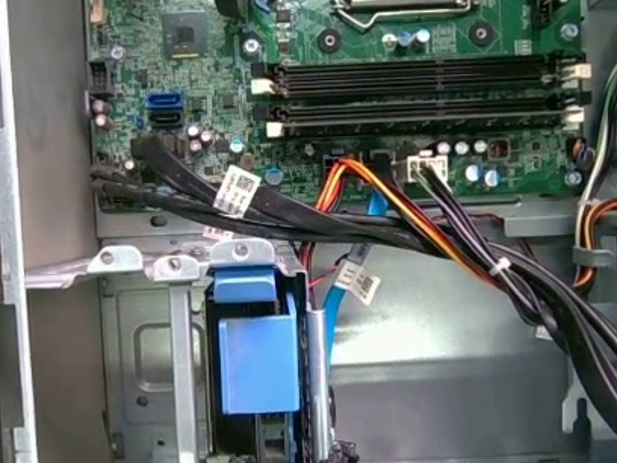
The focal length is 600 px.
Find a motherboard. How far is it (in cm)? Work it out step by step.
Position in the image: (289, 24)
Endpoints: (88, 39), (581, 39)
Size in the image = 581 − 88 = 493 px
True size ≈ 24.4 cm
Distance from the camera = focal length × true size / size in the image = 600 × 24.4 / 493 = 29.7 cm
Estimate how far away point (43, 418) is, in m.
0.219
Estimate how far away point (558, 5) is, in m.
0.290
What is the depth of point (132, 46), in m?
0.296
